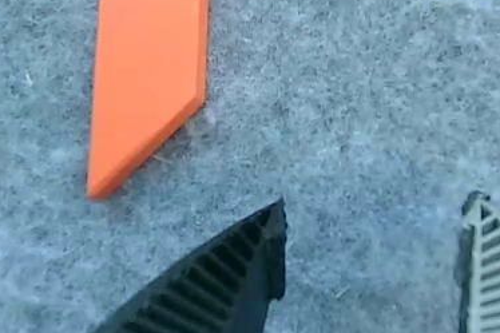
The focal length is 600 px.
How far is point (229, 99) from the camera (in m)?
0.144
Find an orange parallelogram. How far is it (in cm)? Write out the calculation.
Location: (153, 12)
Edge pixels: (96, 49), (206, 55)
Size in the image = sqrt((206 - 96)^2 + (55 - 49)^2) = 110 px
Real size ≈ 2.6 cm
Distance = focal length * real size / size in the image = 600 * 2.6 / 110 = 14.2 cm
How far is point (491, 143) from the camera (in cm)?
13.5
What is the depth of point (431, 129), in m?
0.138
